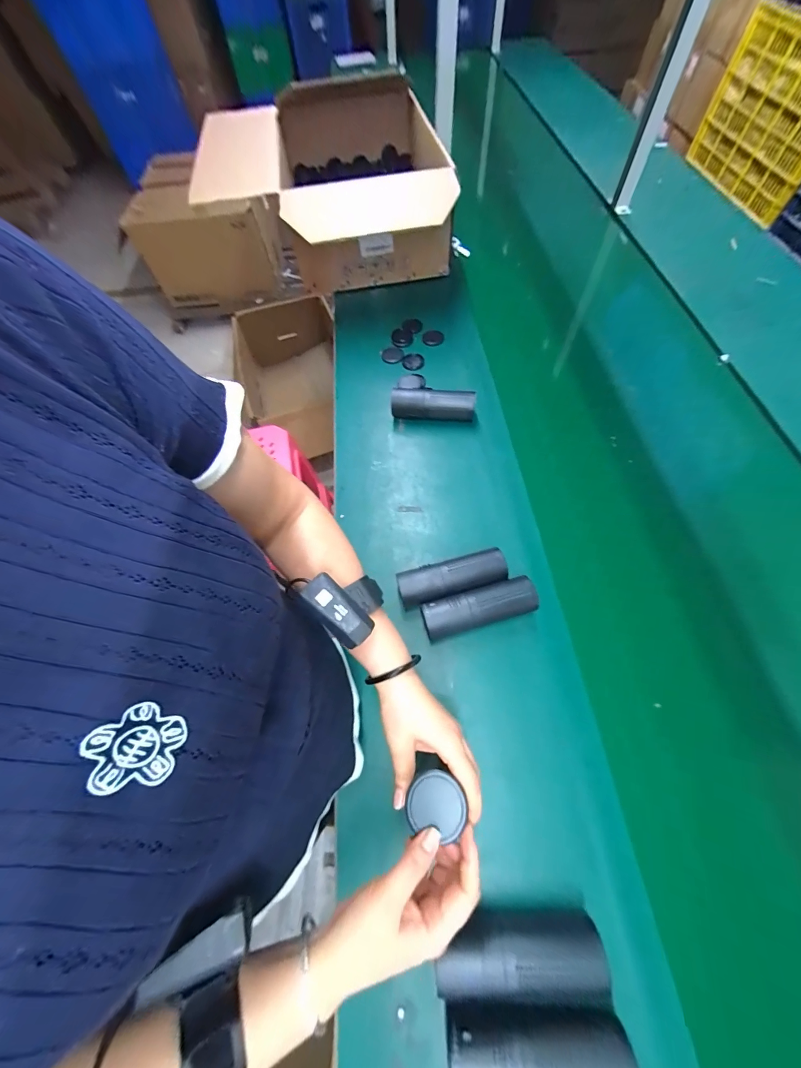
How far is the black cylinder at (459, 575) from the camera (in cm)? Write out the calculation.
Edge pixels: (398, 594), (505, 559)
Actual size ≈ 17.2 cm
Apparent size = √((505 - 398)² + (594 - 559)²) = 113 px
Focal length ≈ 360 px
Distance from the camera = focal length · actual size / apparent size = 360 · 17.2 / 113 = 54.8 cm
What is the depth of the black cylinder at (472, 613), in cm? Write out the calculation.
Edge pixels: (424, 625), (536, 590)
Actual size ≈ 16.9 cm
Apparent size = √((536 - 424)² + (625 - 590)²) = 117 px
Distance from the camera = focal length · actual size / apparent size = 360 · 16.9 / 117 = 52.0 cm
